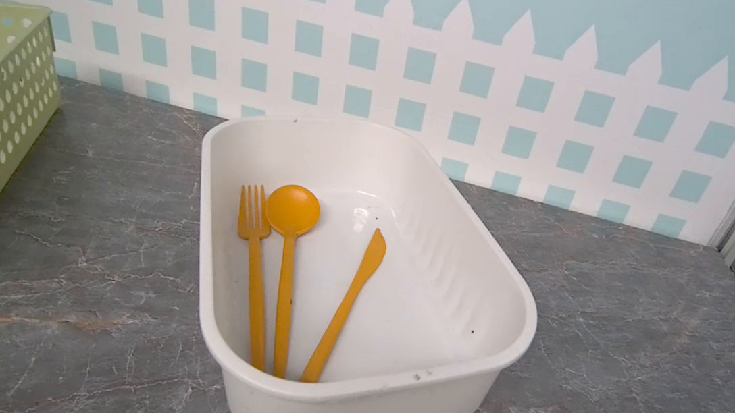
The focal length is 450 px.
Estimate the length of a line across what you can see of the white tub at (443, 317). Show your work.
Real size ≈ 16.1 cm
Edges: (200, 287), (527, 287)
Apparent size = 527 - 200 = 327 px
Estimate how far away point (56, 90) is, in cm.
43.6
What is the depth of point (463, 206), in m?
0.295
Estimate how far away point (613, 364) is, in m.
0.304
